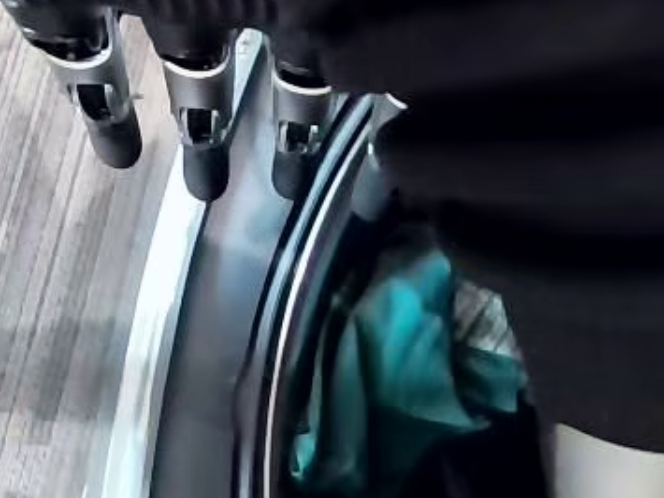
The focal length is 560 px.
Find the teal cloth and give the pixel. (403, 379)
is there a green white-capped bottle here no
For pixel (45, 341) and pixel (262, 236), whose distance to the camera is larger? pixel (45, 341)
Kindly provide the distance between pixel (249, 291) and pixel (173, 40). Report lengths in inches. 7.5 in
